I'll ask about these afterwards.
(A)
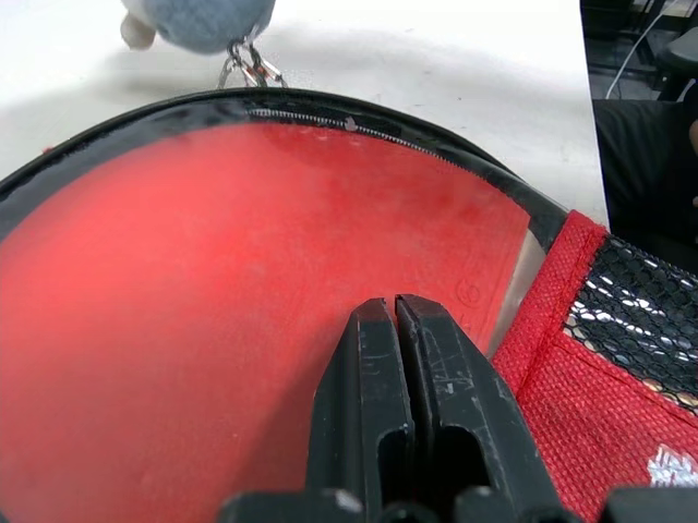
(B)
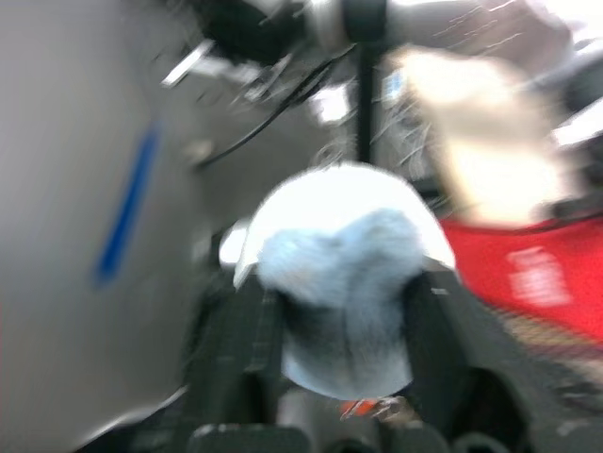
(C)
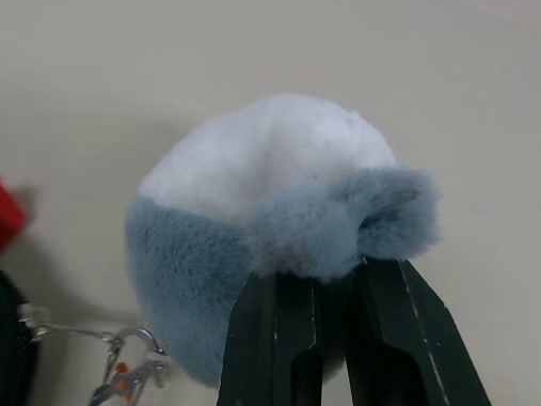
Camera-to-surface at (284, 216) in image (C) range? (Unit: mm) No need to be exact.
71

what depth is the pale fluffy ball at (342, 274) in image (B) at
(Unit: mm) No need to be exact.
77

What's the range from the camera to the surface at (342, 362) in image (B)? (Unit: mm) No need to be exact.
86

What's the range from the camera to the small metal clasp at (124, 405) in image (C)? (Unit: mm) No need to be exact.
147

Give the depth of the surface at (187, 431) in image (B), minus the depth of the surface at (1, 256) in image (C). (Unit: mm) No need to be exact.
-114

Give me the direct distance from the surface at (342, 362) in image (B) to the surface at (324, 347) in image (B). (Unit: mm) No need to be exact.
6

